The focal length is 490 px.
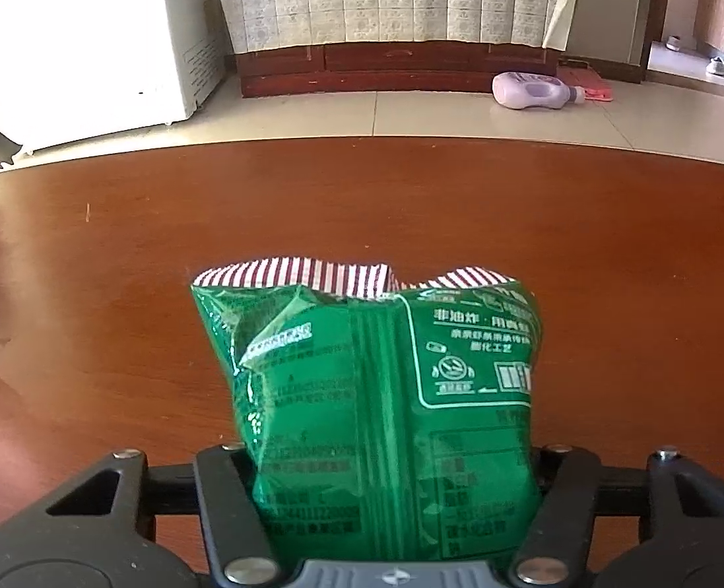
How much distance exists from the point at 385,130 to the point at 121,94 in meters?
0.94

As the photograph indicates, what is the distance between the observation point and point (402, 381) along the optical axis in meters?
0.09

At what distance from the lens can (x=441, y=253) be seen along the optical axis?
0.25 metres

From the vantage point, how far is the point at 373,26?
149.1cm

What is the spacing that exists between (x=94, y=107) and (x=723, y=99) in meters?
2.74

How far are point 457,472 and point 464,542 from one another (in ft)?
0.05

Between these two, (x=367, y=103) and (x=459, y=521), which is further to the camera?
(x=367, y=103)

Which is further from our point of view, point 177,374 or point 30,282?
point 30,282

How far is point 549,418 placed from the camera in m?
0.17

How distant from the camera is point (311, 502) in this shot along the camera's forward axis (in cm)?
8.4

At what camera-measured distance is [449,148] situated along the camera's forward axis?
1.093 feet

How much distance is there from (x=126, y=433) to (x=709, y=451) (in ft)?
0.77

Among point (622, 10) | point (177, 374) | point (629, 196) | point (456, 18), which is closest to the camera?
point (177, 374)

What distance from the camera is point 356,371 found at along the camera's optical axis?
0.295 ft

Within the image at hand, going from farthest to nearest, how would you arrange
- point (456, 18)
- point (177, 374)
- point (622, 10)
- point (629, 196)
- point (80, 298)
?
point (622, 10), point (456, 18), point (629, 196), point (80, 298), point (177, 374)

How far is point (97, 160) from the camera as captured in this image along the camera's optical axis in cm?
36.7

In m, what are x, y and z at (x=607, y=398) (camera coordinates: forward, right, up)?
(0.176, 0.098, -0.042)

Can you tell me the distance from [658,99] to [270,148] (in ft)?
6.51

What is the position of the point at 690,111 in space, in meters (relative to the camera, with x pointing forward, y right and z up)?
(1.603, 1.336, 0.770)

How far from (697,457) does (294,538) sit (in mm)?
159

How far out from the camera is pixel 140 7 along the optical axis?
1257 millimetres

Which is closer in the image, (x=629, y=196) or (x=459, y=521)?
(x=459, y=521)

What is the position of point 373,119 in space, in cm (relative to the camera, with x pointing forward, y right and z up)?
(148.0, 3.1, 54.8)
